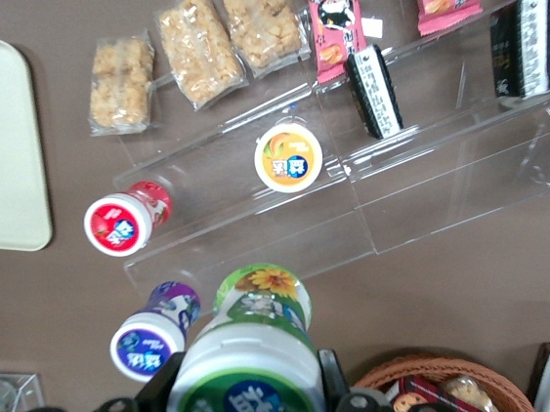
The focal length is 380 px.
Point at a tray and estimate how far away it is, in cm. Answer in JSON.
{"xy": [3, 146], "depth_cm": 48.7}
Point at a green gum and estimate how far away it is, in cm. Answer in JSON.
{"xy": [253, 377], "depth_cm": 11.5}
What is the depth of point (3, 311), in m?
0.568
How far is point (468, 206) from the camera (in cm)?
46.9
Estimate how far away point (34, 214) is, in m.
0.513
